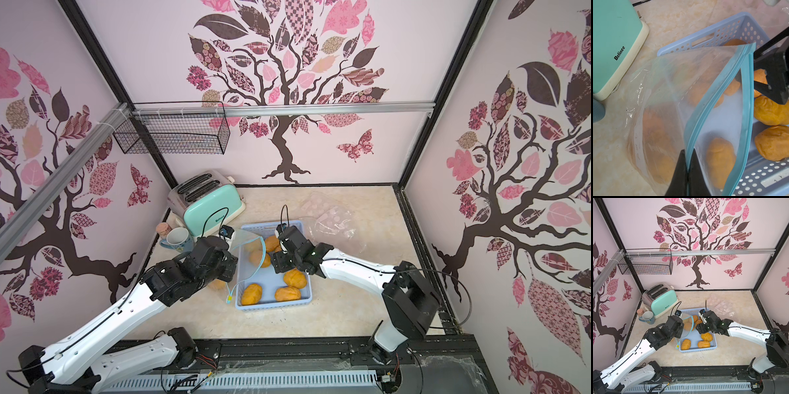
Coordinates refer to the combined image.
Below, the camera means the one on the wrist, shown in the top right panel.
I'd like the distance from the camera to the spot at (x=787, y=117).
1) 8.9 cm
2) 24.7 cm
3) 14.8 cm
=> 2) 24.7 cm
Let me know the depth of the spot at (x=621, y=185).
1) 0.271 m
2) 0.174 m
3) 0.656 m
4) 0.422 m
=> 1) 0.271 m
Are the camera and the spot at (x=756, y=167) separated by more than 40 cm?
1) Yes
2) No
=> 2) No
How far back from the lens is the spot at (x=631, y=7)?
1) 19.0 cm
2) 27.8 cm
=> 2) 27.8 cm
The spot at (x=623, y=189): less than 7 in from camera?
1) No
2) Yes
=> 1) No
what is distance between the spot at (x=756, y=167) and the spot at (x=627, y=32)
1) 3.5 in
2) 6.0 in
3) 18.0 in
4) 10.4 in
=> 3) 18.0 in
